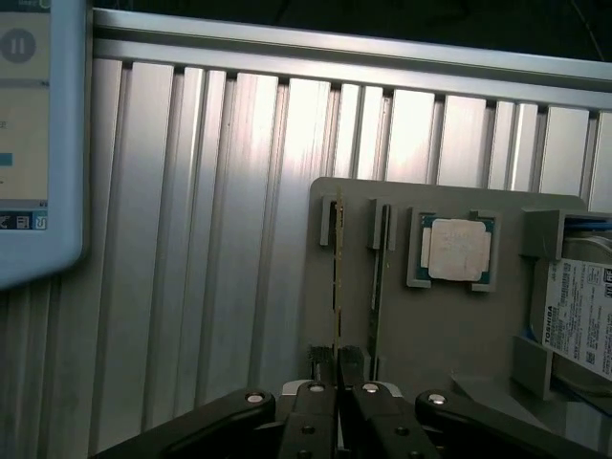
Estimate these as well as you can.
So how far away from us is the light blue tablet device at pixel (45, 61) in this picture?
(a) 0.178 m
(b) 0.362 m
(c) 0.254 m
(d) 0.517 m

c

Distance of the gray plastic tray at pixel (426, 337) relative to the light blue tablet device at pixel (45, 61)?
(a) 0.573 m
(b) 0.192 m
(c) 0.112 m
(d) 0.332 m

d

